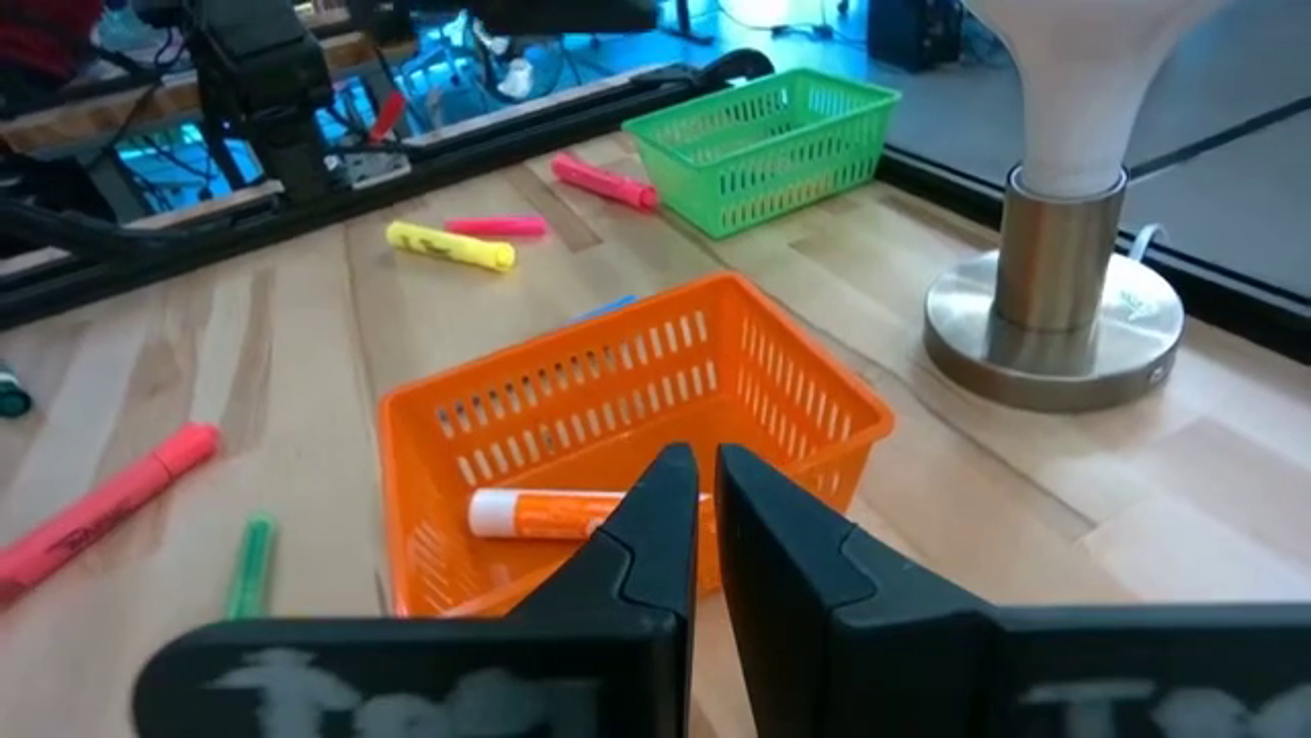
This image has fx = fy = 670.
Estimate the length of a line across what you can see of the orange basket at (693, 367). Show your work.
Real size ≈ 15.2 cm
Edge pixels: (385, 512), (847, 371)
Apparent size = √((847 - 385)² + (512 - 371)²) = 483 px
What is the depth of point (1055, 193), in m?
0.241
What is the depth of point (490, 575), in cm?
24.4
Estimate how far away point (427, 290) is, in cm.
43.7
